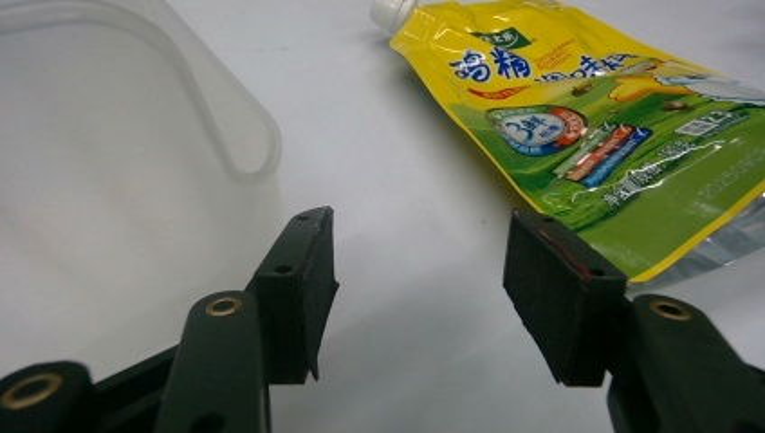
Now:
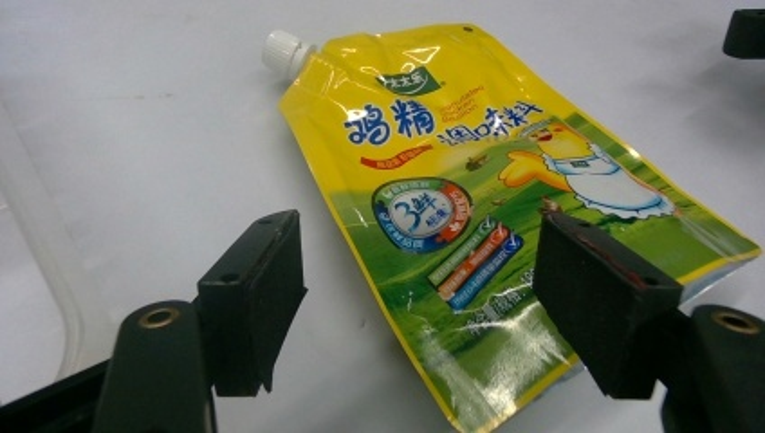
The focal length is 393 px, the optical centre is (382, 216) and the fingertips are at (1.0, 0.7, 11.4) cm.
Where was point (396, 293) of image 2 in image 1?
[525, 181]
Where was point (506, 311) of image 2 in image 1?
[645, 182]
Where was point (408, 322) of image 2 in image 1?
[541, 200]
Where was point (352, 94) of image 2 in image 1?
[454, 41]
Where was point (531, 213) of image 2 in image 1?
[653, 113]
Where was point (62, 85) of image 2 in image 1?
[192, 41]
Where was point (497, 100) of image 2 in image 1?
[589, 50]
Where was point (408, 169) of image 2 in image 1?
[512, 101]
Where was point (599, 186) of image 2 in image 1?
[724, 88]
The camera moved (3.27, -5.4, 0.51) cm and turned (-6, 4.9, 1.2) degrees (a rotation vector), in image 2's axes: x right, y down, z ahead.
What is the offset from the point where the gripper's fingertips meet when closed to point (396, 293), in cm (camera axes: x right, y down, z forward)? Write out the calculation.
Match in image 1: (525, 181)
Lens distortion: small
Corrected for the turn = (525, 181) rotated by (6, -4.9, -1.2) degrees = (489, 138)
Parallax in y = 138 - 293 = -155 px
Pixels from centre = 138 - 216 = -78 px
Depth = (focal length * move down - pixels from centre * move ahead) / parallax = (393 * (-5.4) - (-78) * 0.51) / (-155) = (-2122.2 - (-39.78)) / (-155) = -2082.42 / (-155) = 13.4 cm
Right of the camera = (x - centre x) * depth / focal length = (396 - 382) * 13.4 / 393 = 0.5 cm
Down from the camera = (y - centre y) * depth / focal length = (293 - 216) * 13.4 / 393 = 2.6 cm
From the fingertips = (right, down, depth) - fingertips = (0.5, 2.6, 13.4) - (1.0, 0.7, 11.4) = (-0.5, 1.9, 2.0) cm
Would closing now pinch that exact spot? no
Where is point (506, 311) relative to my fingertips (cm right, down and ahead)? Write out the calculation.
Match in image 1: (645, 182)
Lens distortion: small
Corrected for the turn = (645, 182) rotated by (6, -4.9, -1.2) degrees = (601, 138)
Parallax in y = 138 - 311 = -173 px
Pixels from centre = 138 - 216 = -78 px
Depth = (focal length * move down - pixels from centre * move ahead) / parallax = (393 * (-5.4) - (-78) * 0.51) / (-173) = (-2122.2 - (-39.78)) / (-173) = -2082.42 / (-173) = 12.0 cm
Right of the camera = (x - centre x) * depth / focal length = (506 - 382) * 12.0 / 393 = 3.8 cm
Down from the camera = (y - centre y) * depth / focal length = (311 - 216) * 12.0 / 393 = 2.9 cm
From the fingertips = (right, down, depth) - fingertips = (3.8, 2.9, 12.0) - (1.0, 0.7, 11.4) = (2.8, 2.2, 0.6) cm
Would closing now pinch that exact spot? no
